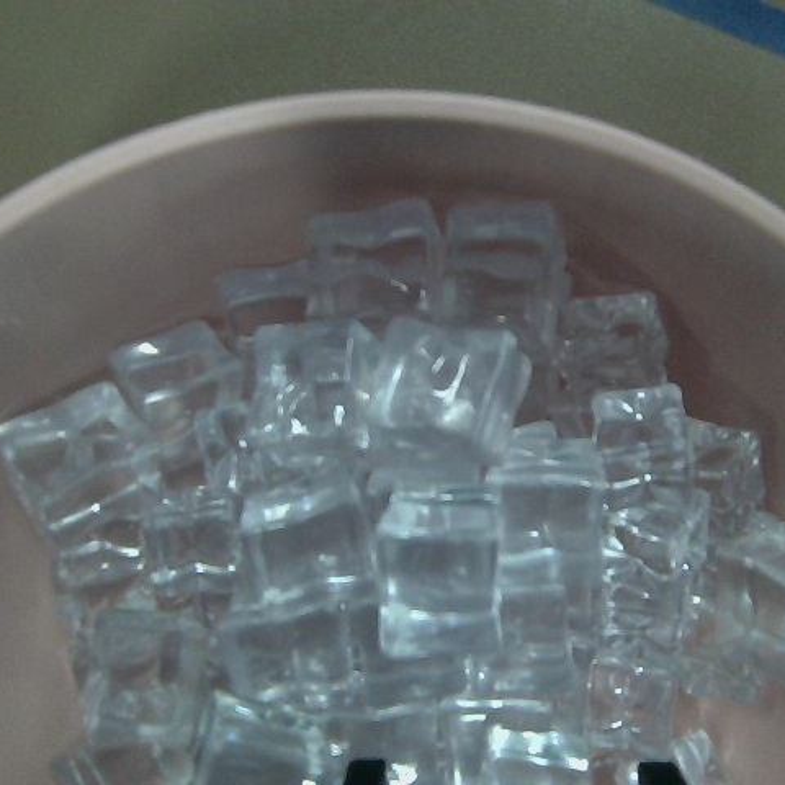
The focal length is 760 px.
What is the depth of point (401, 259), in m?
0.142
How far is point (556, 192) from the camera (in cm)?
12.2
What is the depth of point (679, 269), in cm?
13.3
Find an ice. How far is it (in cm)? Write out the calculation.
Location: (174, 375)
Opposite edges: (140, 415), (236, 358)
Span in pixels = √((236 − 140)² + (415 − 358)²) = 112 px
Real span ≈ 2.3 cm
Distance = focal length × real span ÷ span in pixels = 760 × 2.3 ÷ 112 = 15.6 cm
